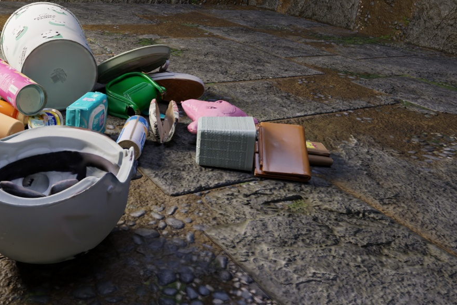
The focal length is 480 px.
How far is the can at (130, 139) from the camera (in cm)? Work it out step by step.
Edge pixels: (140, 115), (126, 148)
Real span ≈ 7.3 cm
Span in pixels = √((140 - 126)² + (148 - 115)²) = 36 px
Depth = focal length × real span / span in pixels = 480 × 7.3 / 36 = 97.3 cm
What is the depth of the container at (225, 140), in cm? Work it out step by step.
Edge pixels: (196, 143), (255, 143)
Real span ≈ 11.7 cm
Span in pixels = 255 - 196 = 59 px
Depth = focal length × real span / span in pixels = 480 × 11.7 / 59 = 95.2 cm
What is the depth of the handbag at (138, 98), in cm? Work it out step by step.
Edge pixels: (106, 92), (165, 92)
Real span ≈ 14.5 cm
Span in pixels = 165 - 106 = 59 px
Depth = focal length × real span / span in pixels = 480 × 14.5 / 59 = 118.0 cm
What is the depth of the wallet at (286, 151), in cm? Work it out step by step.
Edge pixels: (283, 123), (283, 179)
Real span ≈ 11.1 cm
Span in pixels = 179 - 123 = 56 px
Depth = focal length × real span / span in pixels = 480 × 11.1 / 56 = 95.1 cm
